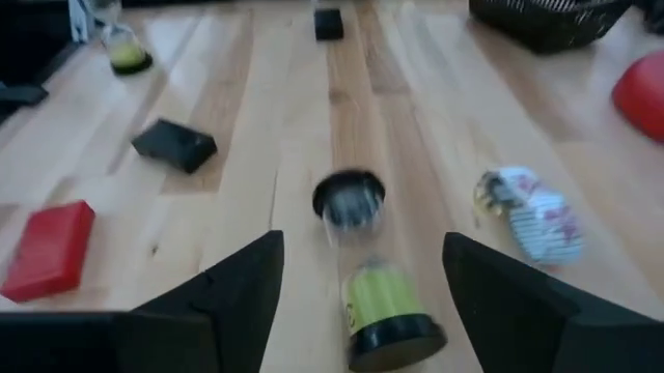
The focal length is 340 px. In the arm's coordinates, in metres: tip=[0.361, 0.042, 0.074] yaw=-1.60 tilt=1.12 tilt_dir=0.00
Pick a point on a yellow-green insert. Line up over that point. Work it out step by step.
Yellow-green insert: at (364, 281)
Going straight down, the gripper lands at: (365, 315)
Offset right in the picture ≈ 0.000 m
Offset up in the picture ≈ 0.018 m
Picture right, in the arm's axes = (cos(yaw), sin(yaw)) = (cos(-1.60), sin(-1.60)) = (-0.029, -1.000)
Picture up, in the arm's axes = (-sin(yaw), cos(yaw)) = (1.000, -0.029)
Move = offset right * picture right + offset up * picture up = 0.000 * (-0.029, -1.000) + 0.018 * (1.000, -0.029) = (0.018, -0.001) m
Goal = tip + move = (0.361, 0.042) + (0.018, -0.001) = (0.379, 0.041) m
Distance to move = sqrt(0.018^2 + (-0.001)^2) = 0.018 m
Lined up before moving (within 0.02 m)? 0.018 < 0.02, so yes
